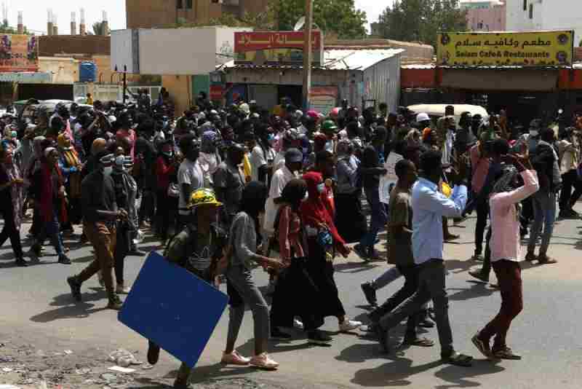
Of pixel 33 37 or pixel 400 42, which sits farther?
pixel 33 37

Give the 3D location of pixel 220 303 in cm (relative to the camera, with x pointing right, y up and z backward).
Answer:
(-49, -76, -640)

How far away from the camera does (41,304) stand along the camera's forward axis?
966 centimetres

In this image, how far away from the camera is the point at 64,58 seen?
58531 mm

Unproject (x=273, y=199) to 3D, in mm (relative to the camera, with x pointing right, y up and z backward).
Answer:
(-161, -45, -8664)

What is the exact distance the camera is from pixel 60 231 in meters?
13.1

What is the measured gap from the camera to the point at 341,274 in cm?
1091

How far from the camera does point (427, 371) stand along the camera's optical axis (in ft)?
23.9

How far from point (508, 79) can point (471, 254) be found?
18048 mm

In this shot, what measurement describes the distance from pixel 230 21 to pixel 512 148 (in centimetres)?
6070

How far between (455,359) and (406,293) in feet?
2.65

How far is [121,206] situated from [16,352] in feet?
8.23

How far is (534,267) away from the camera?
444 inches

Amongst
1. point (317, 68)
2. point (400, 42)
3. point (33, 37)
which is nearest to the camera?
point (317, 68)

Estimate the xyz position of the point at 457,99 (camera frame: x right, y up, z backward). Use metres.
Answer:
(5.62, 3.21, -31.06)

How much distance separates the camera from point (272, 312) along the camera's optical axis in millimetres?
8164

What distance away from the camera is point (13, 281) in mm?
10727

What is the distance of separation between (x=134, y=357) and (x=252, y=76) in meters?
24.1

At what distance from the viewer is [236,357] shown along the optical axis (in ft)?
24.2

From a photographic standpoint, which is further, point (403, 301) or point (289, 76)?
point (289, 76)

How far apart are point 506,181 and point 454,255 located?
3.62 meters

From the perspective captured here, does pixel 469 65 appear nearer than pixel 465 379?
No

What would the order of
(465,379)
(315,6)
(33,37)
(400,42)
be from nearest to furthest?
(465,379) < (400,42) < (33,37) < (315,6)
